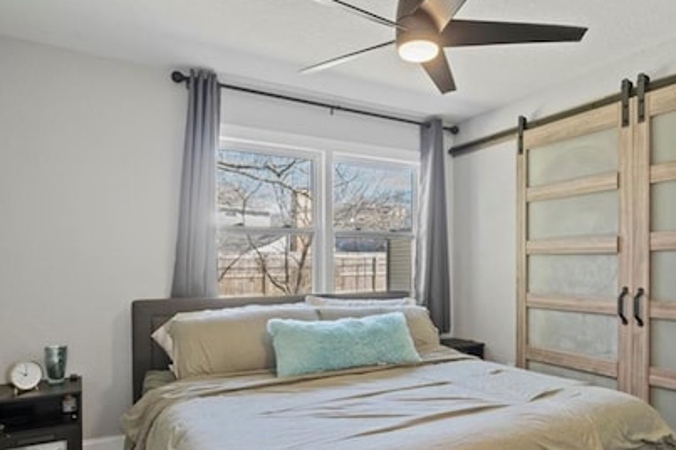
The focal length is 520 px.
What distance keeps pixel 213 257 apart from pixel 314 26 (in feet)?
5.76

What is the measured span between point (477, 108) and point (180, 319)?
121 inches

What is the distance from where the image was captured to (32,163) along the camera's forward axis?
3534mm

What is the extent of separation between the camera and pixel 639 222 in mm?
3244

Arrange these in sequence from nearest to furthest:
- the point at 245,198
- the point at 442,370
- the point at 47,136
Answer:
the point at 442,370
the point at 47,136
the point at 245,198

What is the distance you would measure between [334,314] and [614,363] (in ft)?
6.52

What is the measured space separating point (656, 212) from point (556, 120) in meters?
1.13

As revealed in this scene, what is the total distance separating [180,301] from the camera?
3682 millimetres

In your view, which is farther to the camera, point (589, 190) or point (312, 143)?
point (312, 143)

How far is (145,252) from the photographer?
376 centimetres

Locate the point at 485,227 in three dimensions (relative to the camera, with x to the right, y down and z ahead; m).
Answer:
(1.37, 0.03, 4.66)

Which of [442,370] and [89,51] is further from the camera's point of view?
[89,51]

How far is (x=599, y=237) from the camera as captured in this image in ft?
11.6

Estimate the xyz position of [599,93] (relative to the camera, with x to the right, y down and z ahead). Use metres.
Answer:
(1.90, -0.94, 3.67)

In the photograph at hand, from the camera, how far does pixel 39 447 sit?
9.53 feet

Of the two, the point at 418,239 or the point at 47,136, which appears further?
the point at 418,239

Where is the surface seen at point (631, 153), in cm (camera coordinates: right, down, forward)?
(198, -48, 335)

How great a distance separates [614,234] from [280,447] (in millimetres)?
2800

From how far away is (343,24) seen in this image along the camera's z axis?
3.16 meters

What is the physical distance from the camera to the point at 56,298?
11.5 feet

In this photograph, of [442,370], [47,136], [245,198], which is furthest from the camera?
[245,198]

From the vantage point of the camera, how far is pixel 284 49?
3546 mm

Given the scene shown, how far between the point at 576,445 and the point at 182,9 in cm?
296
